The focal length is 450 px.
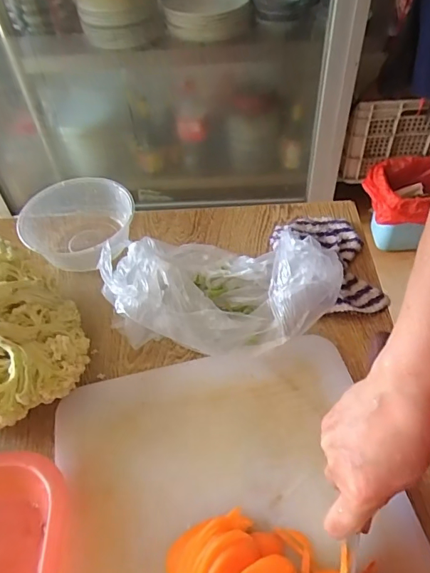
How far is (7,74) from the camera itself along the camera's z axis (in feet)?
4.20

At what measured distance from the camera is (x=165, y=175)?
147.4cm

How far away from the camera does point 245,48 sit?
3.744ft

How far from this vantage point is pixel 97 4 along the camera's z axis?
1070mm

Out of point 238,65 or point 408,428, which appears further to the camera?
point 238,65

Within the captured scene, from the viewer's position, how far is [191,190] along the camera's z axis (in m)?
1.52

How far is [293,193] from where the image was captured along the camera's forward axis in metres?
1.53

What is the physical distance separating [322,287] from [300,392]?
107mm

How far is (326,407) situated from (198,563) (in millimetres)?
178

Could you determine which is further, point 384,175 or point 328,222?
point 384,175

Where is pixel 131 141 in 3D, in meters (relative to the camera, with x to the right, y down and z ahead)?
(-0.251, -0.437, 1.357)

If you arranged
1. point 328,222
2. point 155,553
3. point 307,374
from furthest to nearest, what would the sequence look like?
point 328,222 > point 307,374 > point 155,553

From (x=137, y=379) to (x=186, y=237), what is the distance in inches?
8.84

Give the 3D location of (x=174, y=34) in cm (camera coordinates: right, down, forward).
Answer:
(-10.4, -64.3, 115.3)

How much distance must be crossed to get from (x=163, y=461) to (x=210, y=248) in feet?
0.84

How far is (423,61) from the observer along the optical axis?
1.14 metres

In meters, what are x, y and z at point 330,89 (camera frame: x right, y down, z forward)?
(0.303, -0.516, 1.187)

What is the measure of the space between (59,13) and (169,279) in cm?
97.6

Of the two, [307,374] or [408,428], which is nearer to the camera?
[408,428]

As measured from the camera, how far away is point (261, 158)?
144.9 centimetres

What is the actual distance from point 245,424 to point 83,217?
0.38 m

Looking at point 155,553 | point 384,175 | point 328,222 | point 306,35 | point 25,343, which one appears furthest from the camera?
point 384,175

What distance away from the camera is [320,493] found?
0.39 metres
